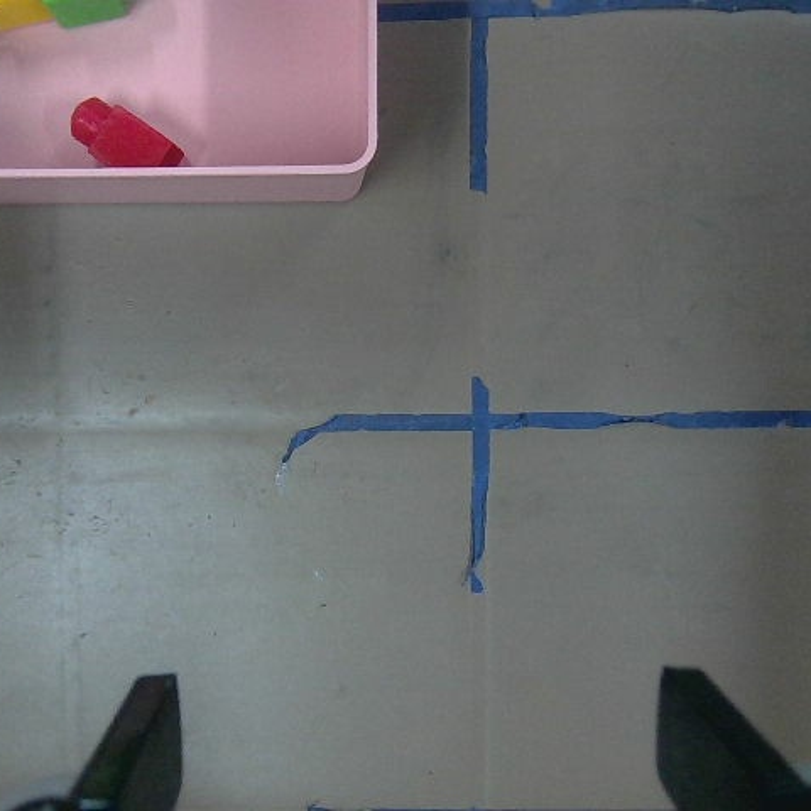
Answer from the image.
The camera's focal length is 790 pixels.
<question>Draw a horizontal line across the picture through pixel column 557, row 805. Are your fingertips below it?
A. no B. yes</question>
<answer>A. no</answer>
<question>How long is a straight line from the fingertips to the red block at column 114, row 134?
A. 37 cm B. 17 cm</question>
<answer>A. 37 cm</answer>
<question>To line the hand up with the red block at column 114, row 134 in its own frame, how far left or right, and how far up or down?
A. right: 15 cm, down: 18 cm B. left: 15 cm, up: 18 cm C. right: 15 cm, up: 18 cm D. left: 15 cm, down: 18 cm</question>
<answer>B. left: 15 cm, up: 18 cm</answer>
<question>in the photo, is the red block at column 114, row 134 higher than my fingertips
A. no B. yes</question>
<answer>B. yes</answer>
